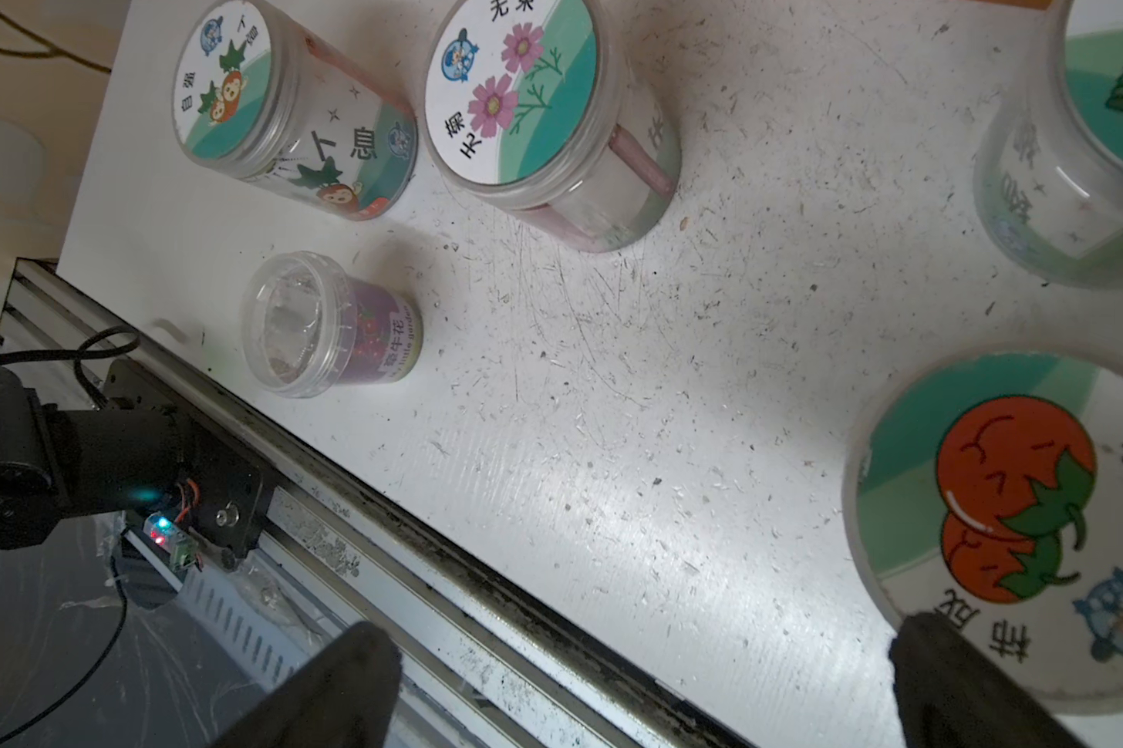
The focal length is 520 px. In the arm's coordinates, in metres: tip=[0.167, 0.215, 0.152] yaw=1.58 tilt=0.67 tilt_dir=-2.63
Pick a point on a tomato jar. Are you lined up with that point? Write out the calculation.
Tomato jar: at (284, 119)
Spot straight below the gripper: (754, 517)
Offset right in the image ≈ -0.211 m
Offset up in the image ≈ 0.176 m
Image right, in the arm's axes = (cos(yaw), sin(yaw)) = (cos(1.58), sin(1.58)) = (-0.009, 1.000)
Image up, in the arm's axes = (-sin(yaw), cos(yaw)) = (-1.000, -0.009)
Move = offset right * image right + offset up * image up = -0.211 * (-0.009, 1.000) + 0.176 * (-1.000, -0.009) = (-0.174, -0.213) m
New position = tip + move = (0.167, 0.215) + (-0.174, -0.213) = (-0.007, 0.002) m
Distance to move = sqrt((-0.174)^2 + (-0.213)^2) = 0.275 m
Lined up (within 0.02 m)? 0.275 >= 0.02, so no
